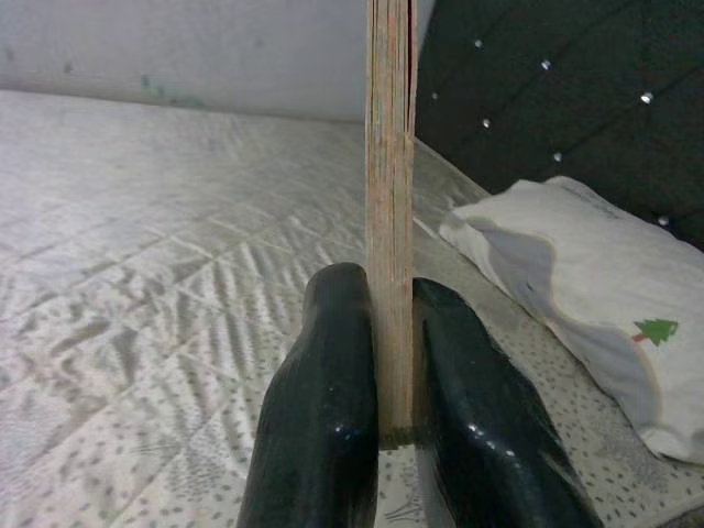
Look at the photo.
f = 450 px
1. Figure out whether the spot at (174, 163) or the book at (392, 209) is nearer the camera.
It looks like the book at (392, 209) is nearer.
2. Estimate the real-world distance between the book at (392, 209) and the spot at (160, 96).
approx 145.5 cm
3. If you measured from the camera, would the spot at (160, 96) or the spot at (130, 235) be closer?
I'd say the spot at (130, 235).
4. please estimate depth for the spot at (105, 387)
49.5 cm from the camera.
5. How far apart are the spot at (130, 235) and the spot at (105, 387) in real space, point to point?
It's about 32.0 cm.
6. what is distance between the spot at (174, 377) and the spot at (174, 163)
Looks like 62.9 cm.
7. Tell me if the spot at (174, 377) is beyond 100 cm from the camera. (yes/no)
No
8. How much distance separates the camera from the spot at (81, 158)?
I'd estimate 92.5 cm.
